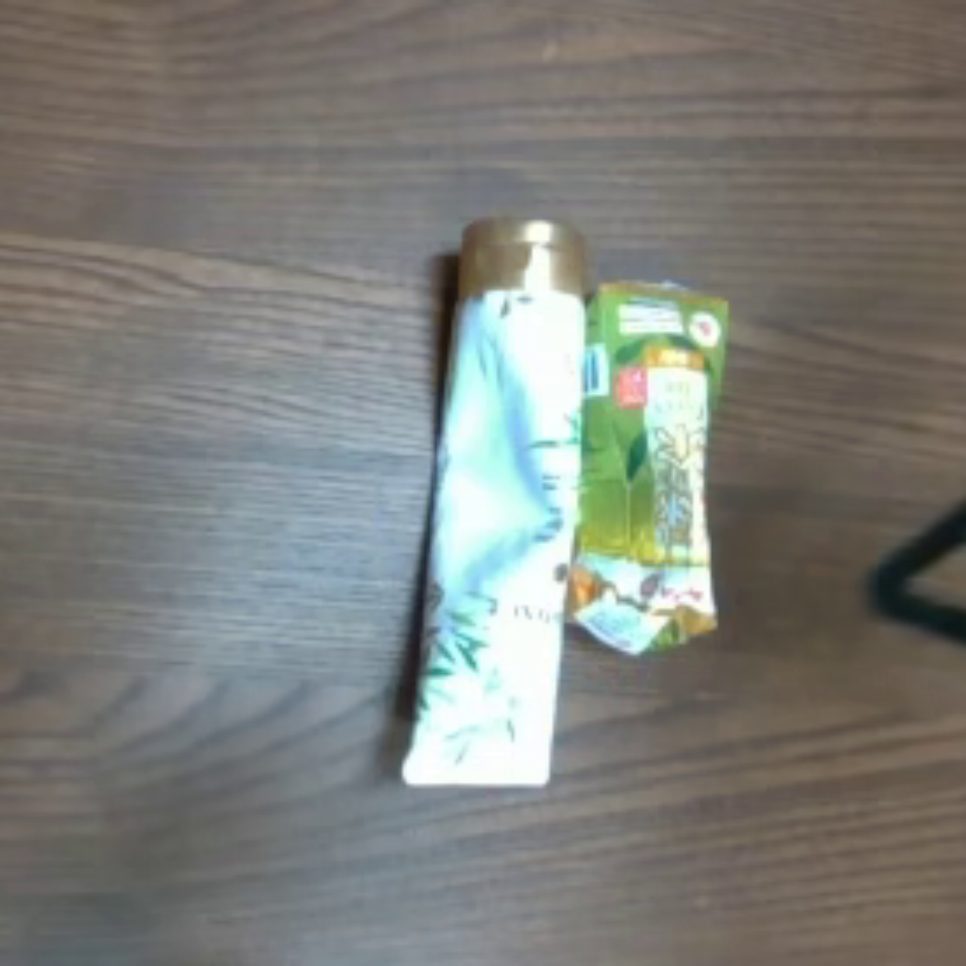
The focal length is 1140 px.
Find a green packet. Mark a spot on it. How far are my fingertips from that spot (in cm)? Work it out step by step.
Where the fingertips would meet: at (425, 941), depth ≈ 9.5 cm
Green packet: at (645, 607), depth ≈ 41.9 cm
Forward = object depth − fingertip depth = 41.9 − 9.5 = 32.4 cm
Right of the fingertips ≈ 7.8 cm
Down from the fingertips ≈ -0.9 cm
Total distance = √(forward² + right² + down²) = √(32.4² + 7.8² + (-0.9)²) = 33.3 cm
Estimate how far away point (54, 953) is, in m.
0.411
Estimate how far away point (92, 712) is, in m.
0.420
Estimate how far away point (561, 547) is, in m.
0.412
